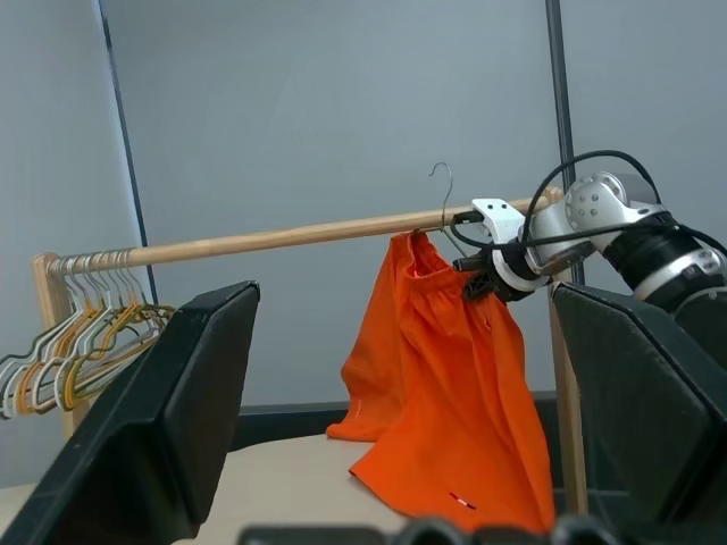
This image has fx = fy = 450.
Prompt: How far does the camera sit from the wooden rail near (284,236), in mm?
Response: 669

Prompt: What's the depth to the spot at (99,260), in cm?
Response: 67.1

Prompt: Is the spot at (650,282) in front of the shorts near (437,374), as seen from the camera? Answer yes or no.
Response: yes

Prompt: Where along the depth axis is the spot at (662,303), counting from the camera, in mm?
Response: 326

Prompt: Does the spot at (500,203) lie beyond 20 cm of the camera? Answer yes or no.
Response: yes

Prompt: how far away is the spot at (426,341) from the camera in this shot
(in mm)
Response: 588

